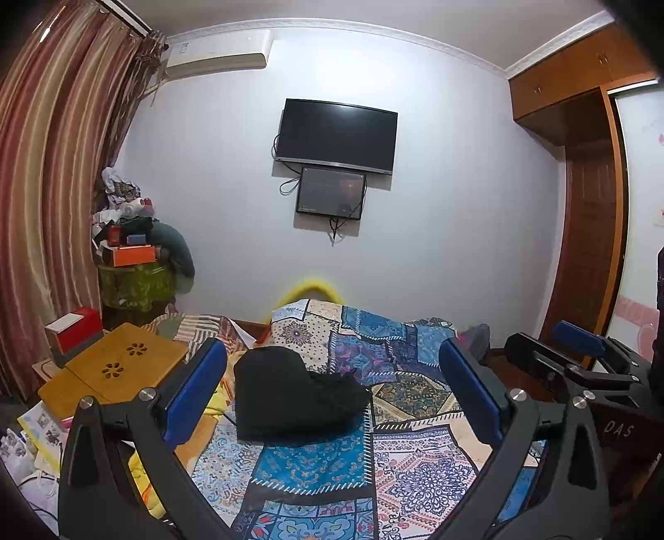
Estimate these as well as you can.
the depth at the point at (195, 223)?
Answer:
Around 5.1 feet.
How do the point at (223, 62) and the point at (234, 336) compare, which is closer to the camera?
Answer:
The point at (234, 336).
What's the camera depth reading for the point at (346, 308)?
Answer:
Around 3.3 feet.
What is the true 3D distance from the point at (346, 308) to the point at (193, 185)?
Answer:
Around 4.4 feet.
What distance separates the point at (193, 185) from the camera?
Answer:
Around 4.9 feet.
